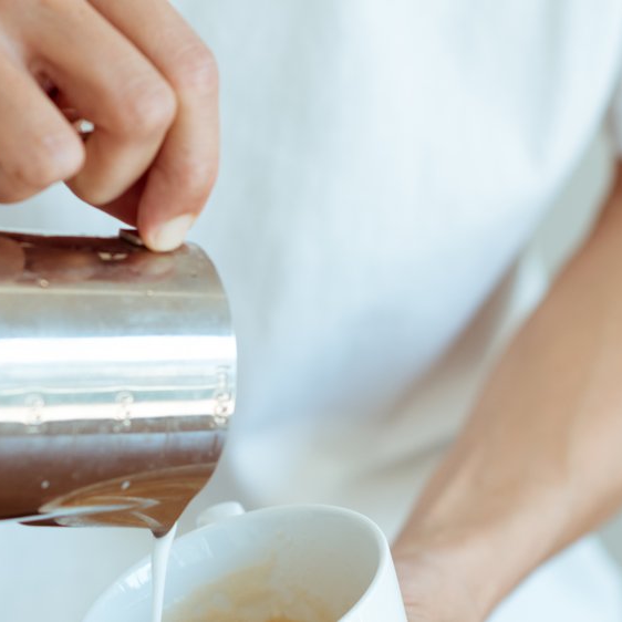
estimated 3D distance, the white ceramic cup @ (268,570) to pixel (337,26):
21.8 cm.
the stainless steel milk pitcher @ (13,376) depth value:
42.3 cm.
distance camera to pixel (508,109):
67.6 cm.
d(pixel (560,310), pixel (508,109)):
8.0 cm.
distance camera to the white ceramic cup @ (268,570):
52.0 cm.
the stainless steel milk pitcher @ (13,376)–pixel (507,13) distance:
31.2 cm.
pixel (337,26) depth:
65.2 cm.
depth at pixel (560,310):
70.1 cm.
